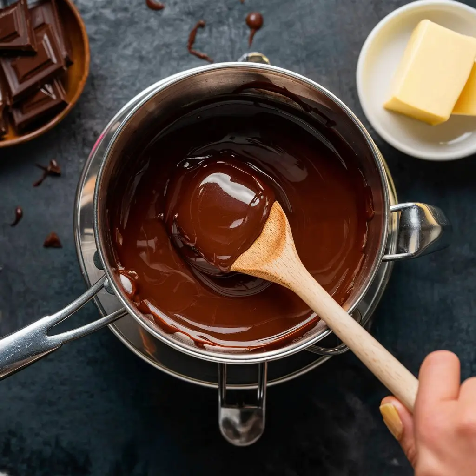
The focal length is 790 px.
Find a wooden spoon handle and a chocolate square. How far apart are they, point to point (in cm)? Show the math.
Wooden spoon handle: pixel (356, 337), depth ≈ 41.1 cm
Chocolate square: pixel (39, 104), depth ≈ 50.9 cm
Gap in the image plane ≈ 23.5 cm
Depth gap = 50.9 - 41.1 = 9.8 cm
Straight-line distance = √(gap in the image plane² + depth gap²) = √(23.5² + 9.8²) = 25.5 cm
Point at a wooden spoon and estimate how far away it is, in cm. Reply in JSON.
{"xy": [302, 283], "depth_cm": 43.2}
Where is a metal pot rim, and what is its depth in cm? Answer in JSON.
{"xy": [255, 354], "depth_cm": 42.6}
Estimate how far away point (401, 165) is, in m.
0.525
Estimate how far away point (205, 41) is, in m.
0.521
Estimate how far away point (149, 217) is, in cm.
46.7
